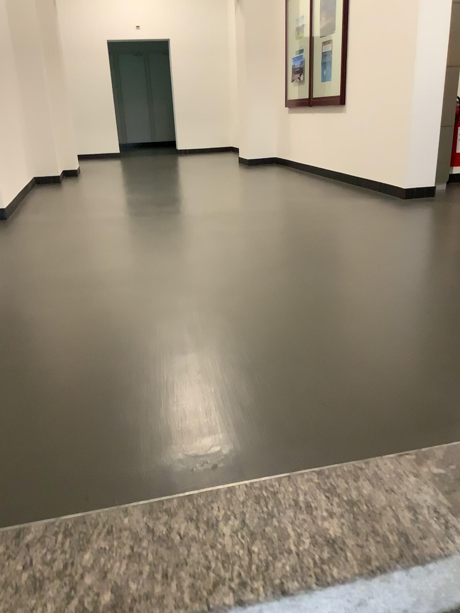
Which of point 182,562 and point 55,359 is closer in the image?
point 182,562

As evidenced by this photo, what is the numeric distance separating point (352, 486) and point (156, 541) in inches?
17.8

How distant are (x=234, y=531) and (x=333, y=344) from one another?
3.10 ft

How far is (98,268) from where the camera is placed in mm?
2951

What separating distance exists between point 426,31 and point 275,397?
3.85 metres

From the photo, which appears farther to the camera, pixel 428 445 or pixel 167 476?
pixel 428 445

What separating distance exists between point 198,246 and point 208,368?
1.67 meters

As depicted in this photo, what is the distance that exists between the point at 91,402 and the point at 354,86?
4.35 meters

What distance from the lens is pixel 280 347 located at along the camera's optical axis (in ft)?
6.13

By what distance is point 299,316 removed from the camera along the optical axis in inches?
84.2

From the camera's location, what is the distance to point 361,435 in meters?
1.34

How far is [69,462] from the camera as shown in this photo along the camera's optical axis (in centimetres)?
128

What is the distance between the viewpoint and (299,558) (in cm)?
99

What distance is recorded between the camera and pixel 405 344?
1.83 meters

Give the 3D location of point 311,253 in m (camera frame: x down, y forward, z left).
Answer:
(-0.27, 3.02, -0.49)

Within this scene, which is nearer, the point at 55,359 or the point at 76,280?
the point at 55,359

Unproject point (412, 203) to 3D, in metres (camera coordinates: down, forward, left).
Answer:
(-0.82, 4.34, -1.56)

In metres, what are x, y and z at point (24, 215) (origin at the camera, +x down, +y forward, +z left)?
(-0.76, 4.55, 1.84)

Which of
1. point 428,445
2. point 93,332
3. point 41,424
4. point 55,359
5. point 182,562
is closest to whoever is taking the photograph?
point 182,562

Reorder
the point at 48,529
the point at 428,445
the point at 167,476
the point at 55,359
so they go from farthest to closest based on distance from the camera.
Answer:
the point at 55,359
the point at 428,445
the point at 167,476
the point at 48,529

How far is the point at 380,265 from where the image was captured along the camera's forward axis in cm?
273

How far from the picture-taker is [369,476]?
1.19 metres

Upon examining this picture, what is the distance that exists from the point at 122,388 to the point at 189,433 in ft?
1.15
